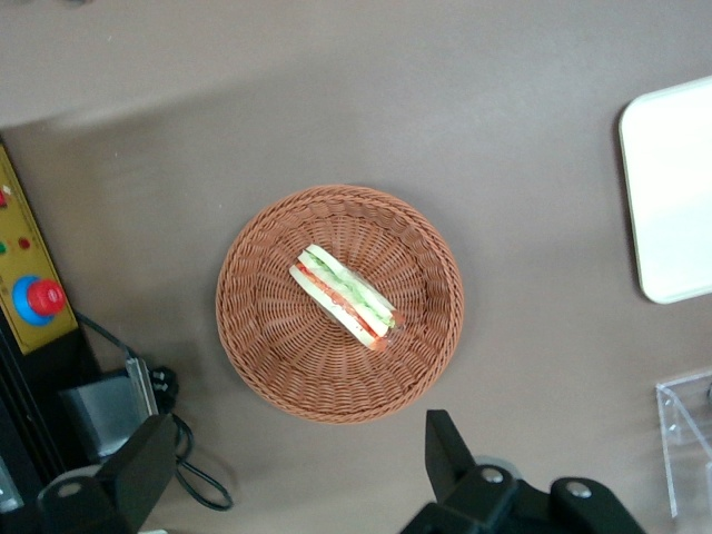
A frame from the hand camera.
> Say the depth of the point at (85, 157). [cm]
Roughly 52.1 cm.
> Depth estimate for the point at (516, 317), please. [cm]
Roughly 57.2 cm.
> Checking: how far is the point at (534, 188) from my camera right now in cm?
Roughly 54.0 cm.
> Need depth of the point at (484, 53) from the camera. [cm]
Roughly 50.9 cm.
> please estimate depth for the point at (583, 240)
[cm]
Roughly 55.5 cm.
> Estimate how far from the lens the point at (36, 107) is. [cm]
Roughly 50.9 cm.
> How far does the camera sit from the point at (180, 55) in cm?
Roughly 50.2 cm.
